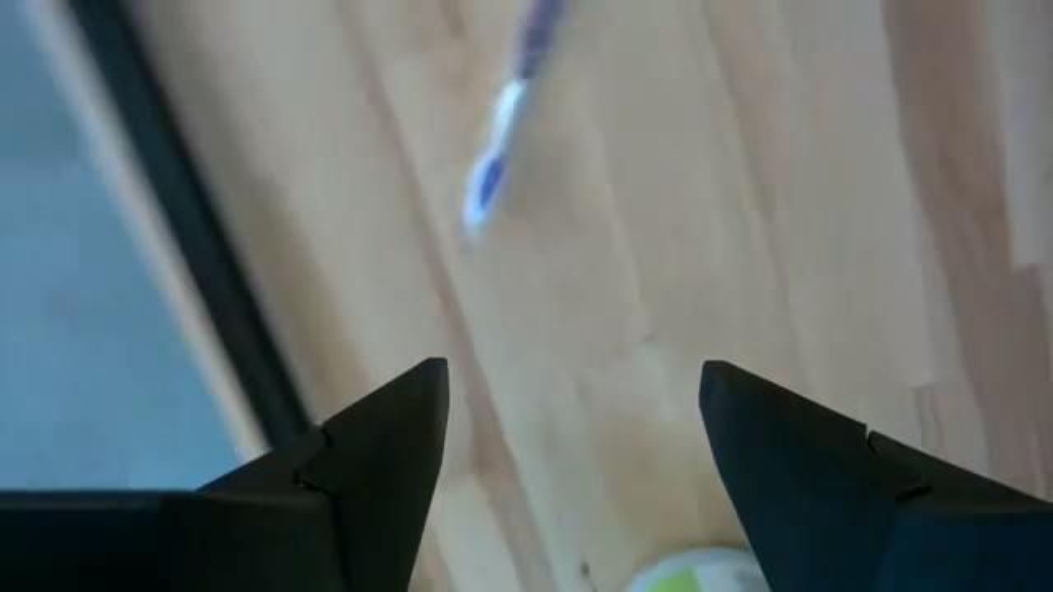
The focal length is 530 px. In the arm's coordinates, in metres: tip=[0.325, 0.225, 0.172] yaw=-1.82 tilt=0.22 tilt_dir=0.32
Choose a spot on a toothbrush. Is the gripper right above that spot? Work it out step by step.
Toothbrush: at (487, 165)
Going straight down, the gripper lands at: (590, 289)
Error right in the picture: about -0.048 m
Error up in the picture: about 0.058 m
Picture right, in the arm's axes = (cos(yaw), sin(yaw)) = (cos(-1.82), sin(-1.82)) = (-0.247, -0.969)
Picture up, in the arm's axes = (-sin(yaw), cos(yaw)) = (0.969, -0.247)
Move = error right * picture right + error up * picture up = -0.048 * (-0.247, -0.969) + 0.058 * (0.969, -0.247) = (0.068, 0.032) m
Goal = tip + move = (0.325, 0.225) + (0.068, 0.032) = (0.393, 0.257) m
Distance to move = sqrt(0.068^2 + 0.032^2) = 0.075 m
Lined up (within 0.02 m)? 0.075 >= 0.02, so no
